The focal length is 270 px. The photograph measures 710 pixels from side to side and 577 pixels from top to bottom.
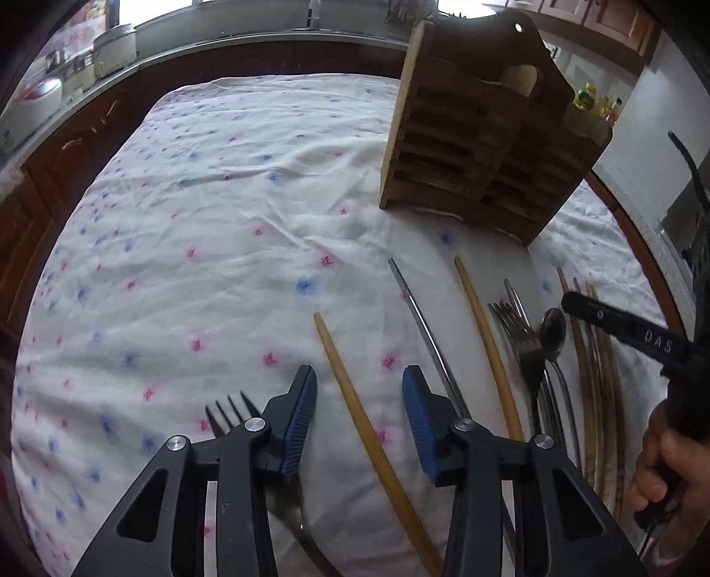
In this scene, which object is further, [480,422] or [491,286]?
[491,286]

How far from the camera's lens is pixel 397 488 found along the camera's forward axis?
10.5cm

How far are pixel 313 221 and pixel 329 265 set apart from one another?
0.124ft

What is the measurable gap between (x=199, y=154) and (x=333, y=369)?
237 mm

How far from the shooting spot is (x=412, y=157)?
157 mm

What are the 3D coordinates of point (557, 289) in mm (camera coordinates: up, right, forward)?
(13, 171, 190)

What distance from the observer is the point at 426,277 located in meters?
0.167

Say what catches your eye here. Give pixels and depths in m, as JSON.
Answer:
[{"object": "pale bamboo chopstick", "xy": [350, 395], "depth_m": 0.124}, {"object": "wooden caddy", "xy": [484, 146], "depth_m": 0.141}, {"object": "thin metal chopstick", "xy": [421, 329], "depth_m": 0.148}, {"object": "spoon", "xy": [553, 329], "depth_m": 0.150}]

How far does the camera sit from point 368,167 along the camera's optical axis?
0.215 meters

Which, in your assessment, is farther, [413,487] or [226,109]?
[226,109]

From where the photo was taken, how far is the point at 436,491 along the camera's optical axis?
0.106 metres

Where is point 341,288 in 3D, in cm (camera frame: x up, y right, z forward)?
(0.9, -1.0, 15.2)

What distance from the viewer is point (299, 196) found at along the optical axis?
184mm

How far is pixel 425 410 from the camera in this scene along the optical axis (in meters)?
0.089

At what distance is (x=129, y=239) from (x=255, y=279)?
0.381ft

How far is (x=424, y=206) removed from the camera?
19.3 centimetres

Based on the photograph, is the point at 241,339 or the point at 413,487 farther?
the point at 241,339

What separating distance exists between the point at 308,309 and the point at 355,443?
0.236ft
